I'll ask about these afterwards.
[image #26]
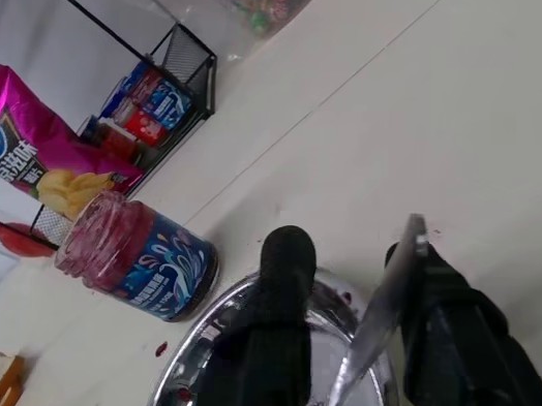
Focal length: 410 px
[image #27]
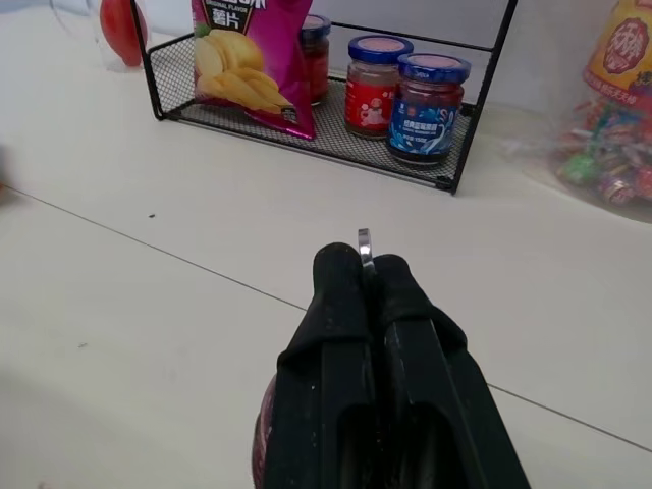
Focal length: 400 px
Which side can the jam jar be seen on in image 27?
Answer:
right
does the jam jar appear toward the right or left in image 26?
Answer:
left
